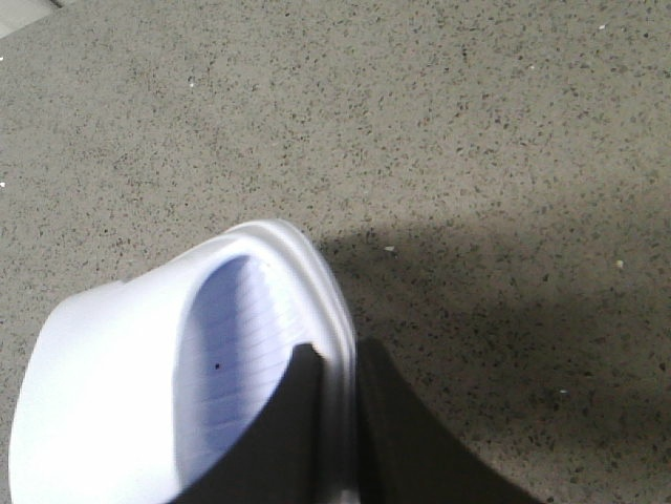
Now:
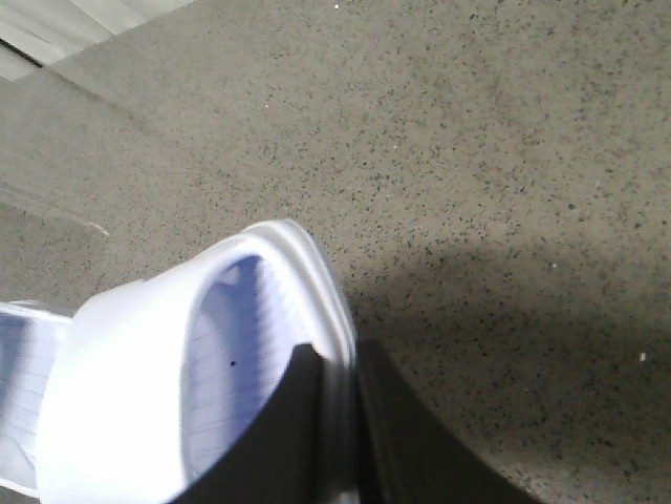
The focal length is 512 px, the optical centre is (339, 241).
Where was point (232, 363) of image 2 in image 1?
moved
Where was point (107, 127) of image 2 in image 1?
out of view
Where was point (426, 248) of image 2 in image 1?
hidden
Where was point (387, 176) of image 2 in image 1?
[128, 241]
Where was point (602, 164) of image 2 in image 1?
[304, 202]
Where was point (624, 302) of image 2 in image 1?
hidden
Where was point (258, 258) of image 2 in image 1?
moved
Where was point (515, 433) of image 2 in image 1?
hidden
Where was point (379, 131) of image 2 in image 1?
[116, 196]
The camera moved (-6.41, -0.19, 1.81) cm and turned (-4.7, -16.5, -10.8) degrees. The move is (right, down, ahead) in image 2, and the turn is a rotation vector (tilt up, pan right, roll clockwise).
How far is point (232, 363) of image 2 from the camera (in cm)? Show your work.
In image 1: it moved, so can't triangulate
Estimated depth ≈ 16.5 cm
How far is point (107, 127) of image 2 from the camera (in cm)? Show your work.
In image 1: out of view, so can't triangulate
Estimated depth ≈ 61.7 cm
